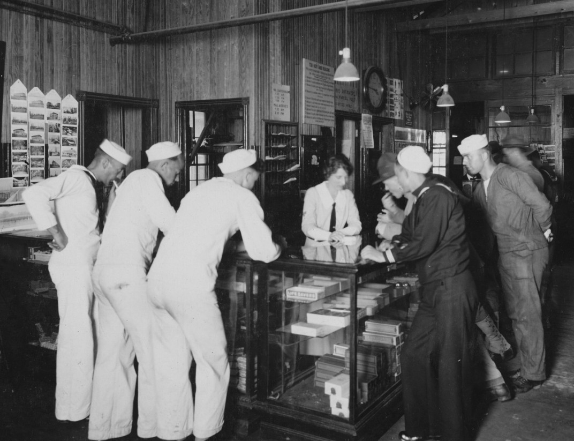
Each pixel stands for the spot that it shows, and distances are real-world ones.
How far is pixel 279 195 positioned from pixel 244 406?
11.1 feet

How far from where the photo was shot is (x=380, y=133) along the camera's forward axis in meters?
9.11

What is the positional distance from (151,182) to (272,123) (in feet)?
9.97

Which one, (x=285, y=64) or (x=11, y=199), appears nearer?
(x=11, y=199)

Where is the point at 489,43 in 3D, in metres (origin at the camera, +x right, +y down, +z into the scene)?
(3.85, -3.35, 10.53)

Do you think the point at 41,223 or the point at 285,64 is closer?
the point at 41,223

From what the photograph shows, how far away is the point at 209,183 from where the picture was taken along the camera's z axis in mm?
3454

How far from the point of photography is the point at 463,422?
334 cm

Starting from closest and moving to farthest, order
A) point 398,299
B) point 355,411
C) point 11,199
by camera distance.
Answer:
point 355,411
point 398,299
point 11,199

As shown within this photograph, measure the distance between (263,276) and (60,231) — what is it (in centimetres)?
143

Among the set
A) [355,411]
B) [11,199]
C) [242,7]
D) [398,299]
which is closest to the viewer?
[355,411]

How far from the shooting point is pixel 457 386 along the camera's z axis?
331 centimetres

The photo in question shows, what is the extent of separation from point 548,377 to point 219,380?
292 cm

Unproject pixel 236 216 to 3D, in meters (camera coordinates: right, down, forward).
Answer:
(-0.30, -0.02, 3.38)

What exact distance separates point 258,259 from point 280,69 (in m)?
3.65

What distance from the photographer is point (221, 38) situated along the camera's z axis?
20.9 ft

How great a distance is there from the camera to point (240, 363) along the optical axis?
3.85 metres

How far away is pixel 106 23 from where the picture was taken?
584 cm

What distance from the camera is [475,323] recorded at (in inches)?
159

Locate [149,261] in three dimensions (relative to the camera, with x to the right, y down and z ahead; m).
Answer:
(-0.89, 0.26, 3.70)

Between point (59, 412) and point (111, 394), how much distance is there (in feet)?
1.75

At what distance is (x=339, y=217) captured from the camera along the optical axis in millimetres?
5152

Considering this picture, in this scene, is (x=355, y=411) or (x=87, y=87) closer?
(x=355, y=411)
